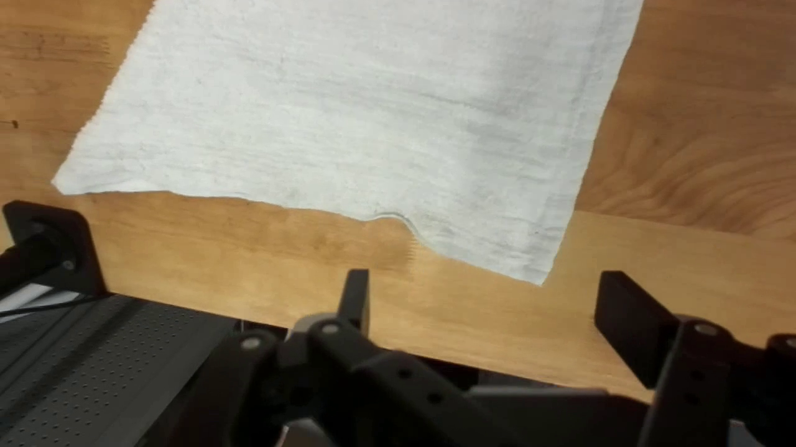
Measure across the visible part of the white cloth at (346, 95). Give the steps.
Physical span ≈ 29.9 cm
Edges: (128, 54), (592, 142)
Span in the image = sqrt((592 - 128)^2 + (142 - 54)^2) = 472 px
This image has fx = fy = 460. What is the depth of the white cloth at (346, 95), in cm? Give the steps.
Distance = focal length * physical span / span in the image = 460 * 29.9 / 472 = 29.1 cm
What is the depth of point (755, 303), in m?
0.30
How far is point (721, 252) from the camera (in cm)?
28.8
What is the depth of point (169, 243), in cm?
36.4
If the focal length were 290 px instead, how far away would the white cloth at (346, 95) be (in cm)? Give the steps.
Distance = focal length * physical span / span in the image = 290 * 29.9 / 472 = 18.4 cm
